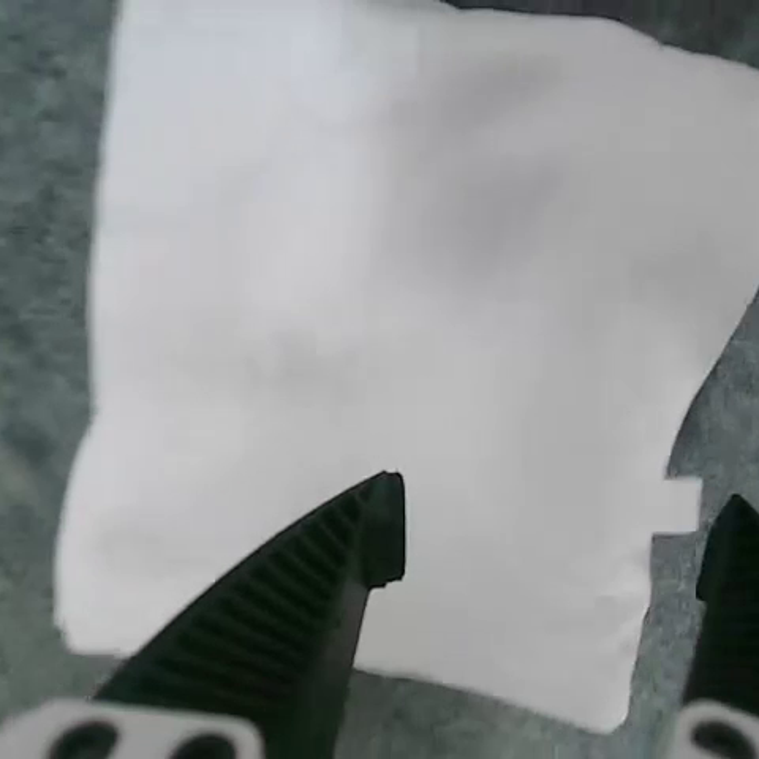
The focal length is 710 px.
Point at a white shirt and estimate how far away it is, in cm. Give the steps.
Location: (411, 315)
Edges: (88, 298), (696, 390)
Apparent size = sqrt((696 - 88)^2 + (390 - 298)^2) = 615 px
True size ≈ 15.3 cm
Depth = focal length * true size / apparent size = 710 * 15.3 / 615 = 17.7 cm
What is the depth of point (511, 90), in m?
0.161
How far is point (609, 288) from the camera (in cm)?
17.5
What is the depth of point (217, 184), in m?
0.167
